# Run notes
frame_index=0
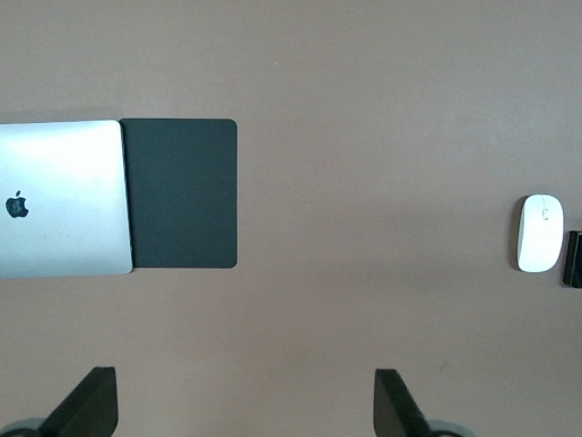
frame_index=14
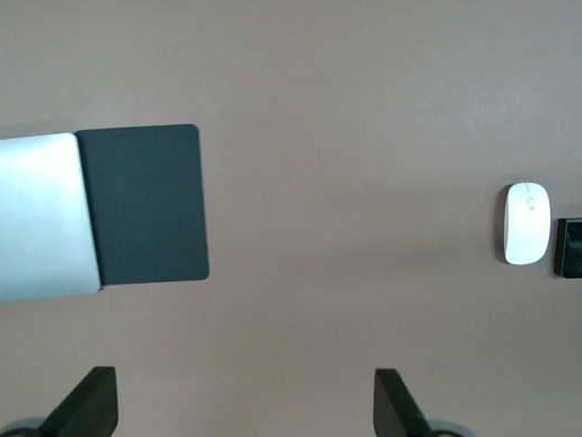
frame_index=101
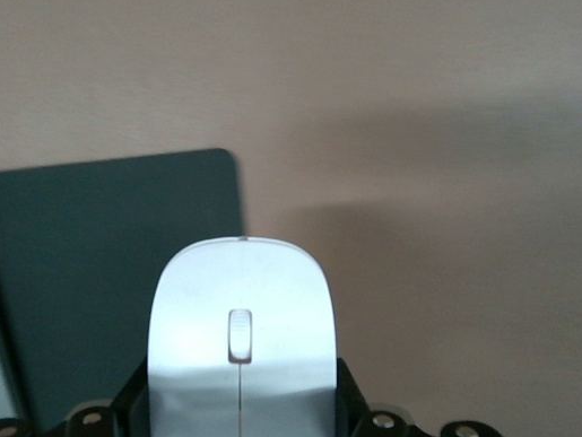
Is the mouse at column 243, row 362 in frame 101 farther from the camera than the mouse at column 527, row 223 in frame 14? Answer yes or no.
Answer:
no
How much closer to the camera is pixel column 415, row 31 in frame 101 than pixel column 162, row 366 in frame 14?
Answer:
39.5 centimetres
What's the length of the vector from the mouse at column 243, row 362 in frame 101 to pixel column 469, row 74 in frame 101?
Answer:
17.3 centimetres
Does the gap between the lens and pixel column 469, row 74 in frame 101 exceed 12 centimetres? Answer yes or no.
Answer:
yes
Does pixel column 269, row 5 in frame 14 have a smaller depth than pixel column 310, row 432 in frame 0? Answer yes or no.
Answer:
yes
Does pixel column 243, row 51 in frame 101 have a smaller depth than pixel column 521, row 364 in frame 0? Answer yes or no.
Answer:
yes
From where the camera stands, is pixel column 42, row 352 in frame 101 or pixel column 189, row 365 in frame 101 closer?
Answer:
pixel column 189, row 365 in frame 101
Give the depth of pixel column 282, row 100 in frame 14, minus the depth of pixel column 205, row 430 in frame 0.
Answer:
-8.6 centimetres
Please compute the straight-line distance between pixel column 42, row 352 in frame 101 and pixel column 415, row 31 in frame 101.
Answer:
26.9 centimetres
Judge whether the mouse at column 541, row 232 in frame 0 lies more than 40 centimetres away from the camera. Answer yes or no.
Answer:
yes
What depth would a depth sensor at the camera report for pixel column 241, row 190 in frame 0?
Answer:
61.0 centimetres
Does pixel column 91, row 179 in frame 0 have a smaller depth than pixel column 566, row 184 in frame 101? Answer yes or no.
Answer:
no
